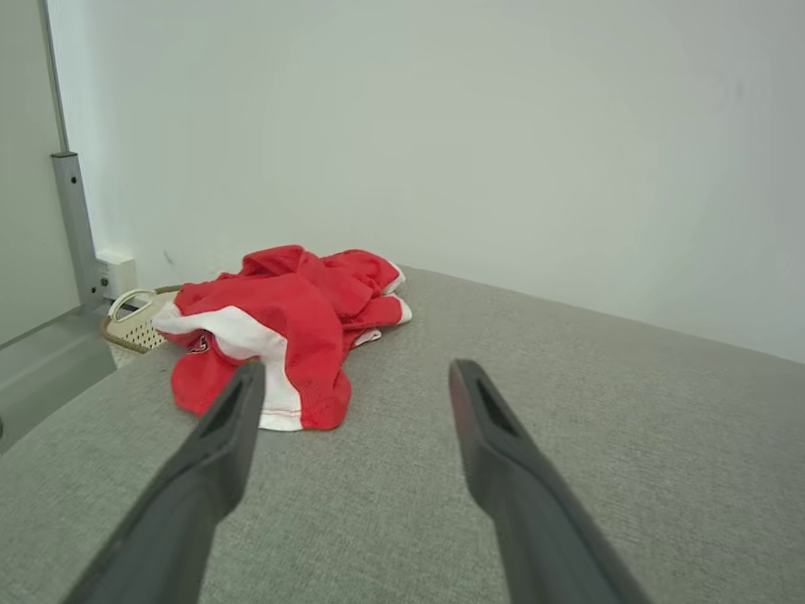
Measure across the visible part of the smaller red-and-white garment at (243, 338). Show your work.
Actual span ≈ 16.1 cm
Endpoints: (167, 338), (377, 338)
Span in the image = 377 − 167 = 210 px
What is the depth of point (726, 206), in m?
0.54
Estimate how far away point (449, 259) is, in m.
0.69
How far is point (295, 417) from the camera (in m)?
0.29
